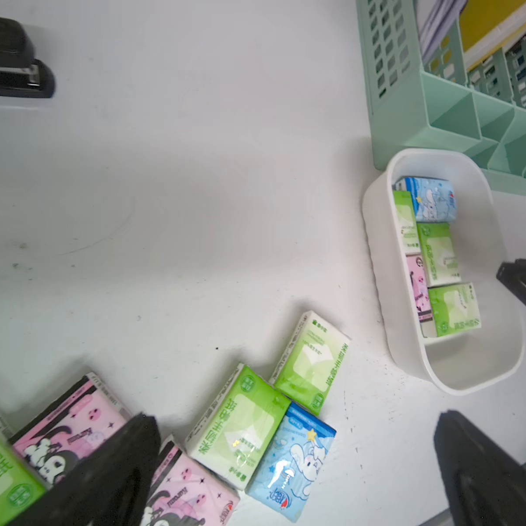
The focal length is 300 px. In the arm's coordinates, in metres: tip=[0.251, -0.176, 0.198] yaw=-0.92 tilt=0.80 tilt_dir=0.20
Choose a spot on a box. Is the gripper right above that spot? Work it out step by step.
Box: pixel (317, 347)
Where the gripper would land: (212, 367)
Error right in the image ~ 0.091 m
Error up in the image ~ 0.015 m
Image right, in the arm's axes = (cos(yaw), sin(yaw)) = (cos(-0.92), sin(-0.92)) = (0.606, -0.796)
Image up, in the arm's axes = (-sin(yaw), cos(yaw)) = (0.796, 0.606)
Move = error right * image right + error up * image up = 0.091 * (0.606, -0.796) + 0.015 * (0.796, 0.606) = (0.067, -0.063) m
Goal = tip + move = (0.251, -0.176) + (0.067, -0.063) = (0.318, -0.239) m
Distance to move = sqrt(0.067**2 + (-0.063)**2) = 0.092 m
Lined up (within 0.02 m)? 0.092 >= 0.02, so no
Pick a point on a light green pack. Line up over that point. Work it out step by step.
Light green pack: pixel (232, 433)
Where the gripper would land: (212, 367)
Error right in the image ~ 0.015 m
Error up in the image ~ -0.045 m
Image right, in the arm's axes = (cos(yaw), sin(yaw)) = (cos(-0.92), sin(-0.92)) = (0.606, -0.796)
Image up, in the arm's axes = (-sin(yaw), cos(yaw)) = (0.796, 0.606)
Move = error right * image right + error up * image up = 0.015 * (0.606, -0.796) + (-0.045) * (0.796, 0.606) = (-0.027, -0.039) m
Goal = tip + move = (0.251, -0.176) + (-0.027, -0.039) = (0.224, -0.215) m
Distance to move = sqrt((-0.027)**2 + (-0.039)**2) = 0.047 m
Already lined up (within 0.02 m)? 0.047 >= 0.02, so no
